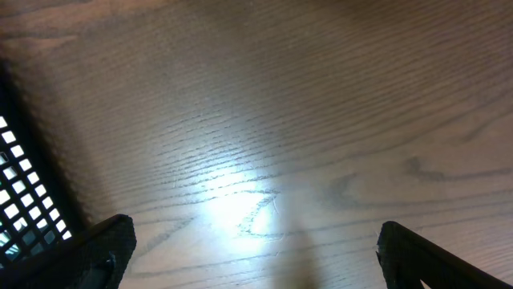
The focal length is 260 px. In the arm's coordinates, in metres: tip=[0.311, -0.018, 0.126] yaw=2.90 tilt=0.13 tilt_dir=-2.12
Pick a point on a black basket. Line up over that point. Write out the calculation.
Black basket: at (40, 217)
Spot straight below the gripper: (248, 135)
Gap right in the picture ≈ -0.172 m
Gap up in the picture ≈ -0.061 m
Picture right, in the arm's axes = (cos(yaw), sin(yaw)) = (cos(2.90), sin(2.90)) = (-0.971, 0.239)
Picture up, in the arm's axes = (-sin(yaw), cos(yaw)) = (-0.239, -0.971)
Move = gap right × picture right + gap up × picture up = -0.172 × (-0.971, 0.239) + (-0.061) × (-0.239, -0.971) = (0.182, 0.018) m
Goal = tip + move = (0.311, -0.018) + (0.182, 0.018) = (0.493, 0.000) m
Length of the move = √(0.182² + 0.018²) = 0.183 m
Lined up already (within 0.02 m)? 0.183 ≥ 0.02, so no
